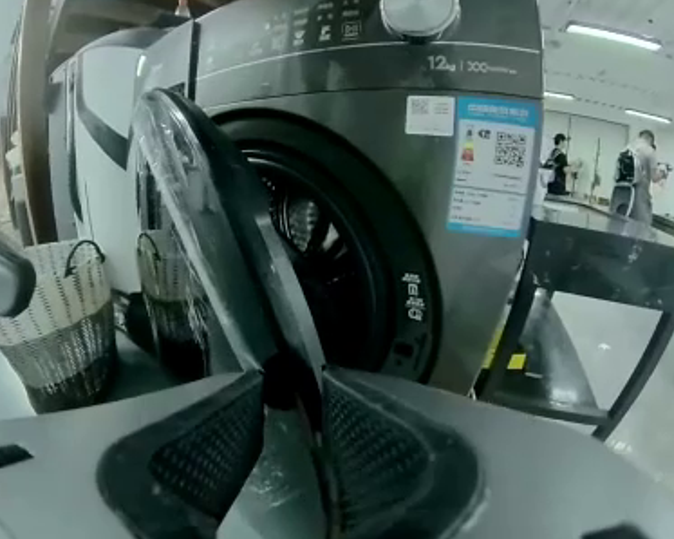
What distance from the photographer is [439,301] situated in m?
0.257

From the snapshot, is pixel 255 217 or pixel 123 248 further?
pixel 123 248

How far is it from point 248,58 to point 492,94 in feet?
0.812

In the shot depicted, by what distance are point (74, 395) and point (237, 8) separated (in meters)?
0.934

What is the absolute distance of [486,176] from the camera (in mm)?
206

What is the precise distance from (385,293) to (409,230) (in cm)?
7.4

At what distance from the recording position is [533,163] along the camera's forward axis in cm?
19.4

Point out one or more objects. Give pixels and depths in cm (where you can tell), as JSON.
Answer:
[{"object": "washing machine", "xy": [434, 192], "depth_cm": 22.2}, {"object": "door", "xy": [210, 226]}]

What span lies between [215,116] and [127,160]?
51.3 centimetres

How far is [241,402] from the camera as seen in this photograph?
0.282ft

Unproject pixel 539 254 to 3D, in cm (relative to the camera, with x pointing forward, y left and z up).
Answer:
(55.5, -45.2, 2.3)

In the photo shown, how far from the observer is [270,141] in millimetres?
270

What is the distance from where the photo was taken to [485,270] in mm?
232

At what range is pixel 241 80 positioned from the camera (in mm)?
249

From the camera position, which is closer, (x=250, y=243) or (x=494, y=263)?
(x=250, y=243)

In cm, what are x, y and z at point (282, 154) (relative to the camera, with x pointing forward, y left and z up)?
(27.2, 5.6, 12.3)

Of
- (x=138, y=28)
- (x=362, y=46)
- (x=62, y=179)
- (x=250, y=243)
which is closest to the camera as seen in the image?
(x=250, y=243)

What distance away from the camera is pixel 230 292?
4.31 inches
